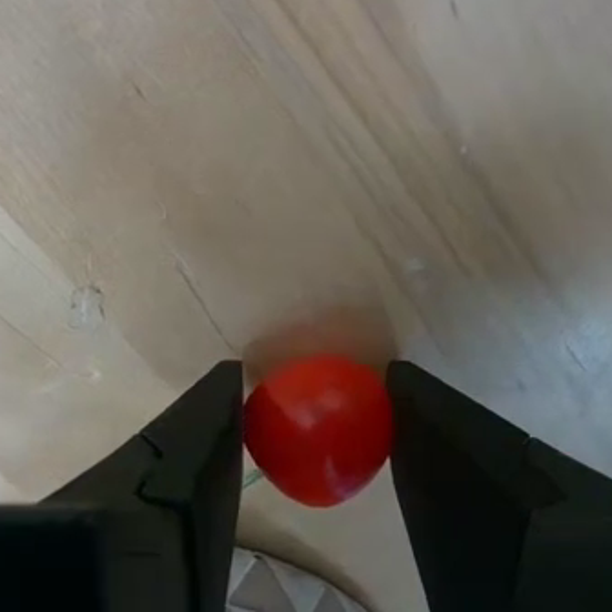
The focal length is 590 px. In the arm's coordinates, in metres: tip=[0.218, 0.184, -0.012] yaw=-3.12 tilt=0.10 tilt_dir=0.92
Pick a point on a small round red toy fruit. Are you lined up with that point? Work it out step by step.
Small round red toy fruit: at (317, 428)
Spot straight below the gripper: (327, 392)
Gap right in the picture ≈ -0.002 m
Gap up in the picture ≈ 0.005 m, after correcting for the viewing angle (in raw pixels, the point is below the landing spot)
Picture right, in the arm's axes = (cos(yaw), sin(yaw)) = (cos(-3.12), sin(-3.12)) = (-1.000, -0.022)
Picture up, in the arm's axes = (-sin(yaw), cos(yaw)) = (0.022, -1.000)
Move = gap right × picture right + gap up × picture up = -0.002 × (-1.000, -0.022) + 0.005 × (0.022, -1.000) = (0.002, -0.005) m
New position = tip + move = (0.218, 0.184) + (0.002, -0.005) = (0.220, 0.179) m
Length of the move = √(0.002² + (-0.005)²) = 0.005 m
Lined up (within 0.02 m)? 0.005 < 0.02, so yes
